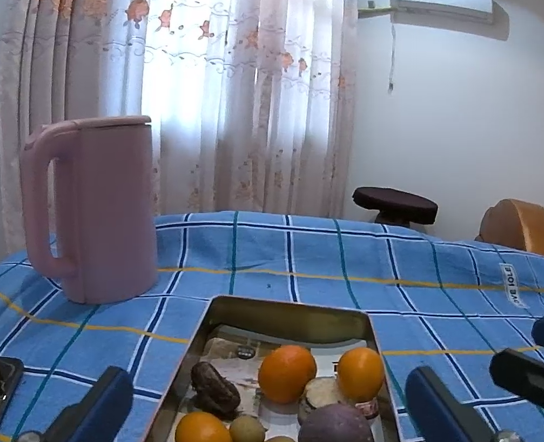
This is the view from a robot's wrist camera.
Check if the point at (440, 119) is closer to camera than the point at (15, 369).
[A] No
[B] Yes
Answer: A
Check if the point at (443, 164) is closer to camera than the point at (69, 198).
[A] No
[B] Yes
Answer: A
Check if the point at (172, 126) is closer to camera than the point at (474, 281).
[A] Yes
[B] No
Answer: B
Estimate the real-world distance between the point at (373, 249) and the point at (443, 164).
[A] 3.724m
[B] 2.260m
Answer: B
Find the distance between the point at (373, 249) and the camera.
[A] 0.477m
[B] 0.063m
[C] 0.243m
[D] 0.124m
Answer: A
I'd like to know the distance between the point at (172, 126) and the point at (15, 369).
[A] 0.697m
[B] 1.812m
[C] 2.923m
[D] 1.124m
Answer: D
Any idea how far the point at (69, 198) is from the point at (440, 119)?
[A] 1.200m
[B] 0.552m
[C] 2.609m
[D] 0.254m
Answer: C
